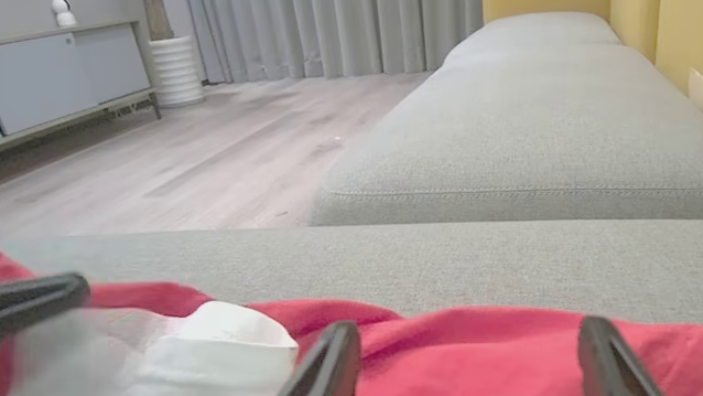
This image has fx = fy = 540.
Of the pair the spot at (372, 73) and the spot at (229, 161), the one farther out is the spot at (372, 73).
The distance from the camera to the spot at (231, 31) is 421 centimetres.
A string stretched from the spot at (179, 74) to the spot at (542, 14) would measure 209 centimetres.
